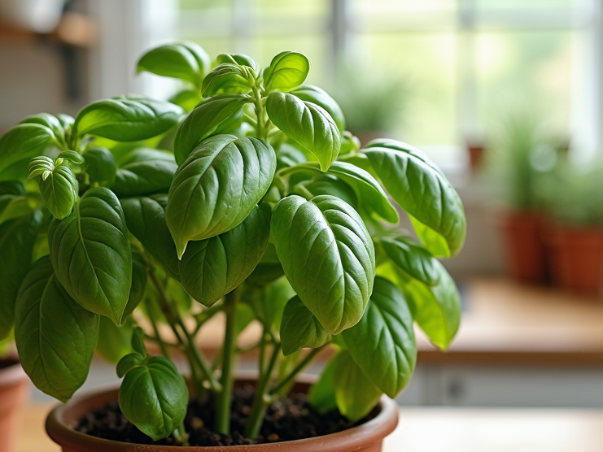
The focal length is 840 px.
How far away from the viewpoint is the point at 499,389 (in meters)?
1.59

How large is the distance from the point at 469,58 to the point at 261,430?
206 centimetres

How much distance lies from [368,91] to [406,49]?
1.31 ft

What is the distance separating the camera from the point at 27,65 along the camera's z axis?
2.57m

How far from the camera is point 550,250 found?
7.16 ft

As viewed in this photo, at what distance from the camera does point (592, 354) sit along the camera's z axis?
5.06 ft

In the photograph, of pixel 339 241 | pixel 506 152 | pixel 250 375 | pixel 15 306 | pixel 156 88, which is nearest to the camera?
pixel 339 241

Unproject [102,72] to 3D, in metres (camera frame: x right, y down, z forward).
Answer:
(-0.60, -0.46, 2.53)

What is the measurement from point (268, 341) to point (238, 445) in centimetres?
10

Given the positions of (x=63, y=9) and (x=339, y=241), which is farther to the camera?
(x=63, y=9)

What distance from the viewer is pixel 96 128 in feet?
1.75

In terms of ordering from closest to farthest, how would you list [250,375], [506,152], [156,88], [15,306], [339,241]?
[339,241] < [15,306] < [250,375] < [506,152] < [156,88]

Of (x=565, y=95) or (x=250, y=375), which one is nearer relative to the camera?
(x=250, y=375)

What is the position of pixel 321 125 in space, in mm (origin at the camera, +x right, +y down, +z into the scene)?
(11, -55, 460)

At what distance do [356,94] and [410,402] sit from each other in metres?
0.89

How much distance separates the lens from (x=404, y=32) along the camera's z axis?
2.51 meters

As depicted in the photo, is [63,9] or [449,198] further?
[63,9]

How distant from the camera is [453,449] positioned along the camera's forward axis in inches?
35.3

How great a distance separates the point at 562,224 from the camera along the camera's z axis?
208 centimetres

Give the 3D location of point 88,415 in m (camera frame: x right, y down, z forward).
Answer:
(-0.16, 0.14, 0.62)

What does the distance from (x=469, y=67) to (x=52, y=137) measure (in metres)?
2.09

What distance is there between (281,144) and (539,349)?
1132mm

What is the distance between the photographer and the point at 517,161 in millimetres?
2151
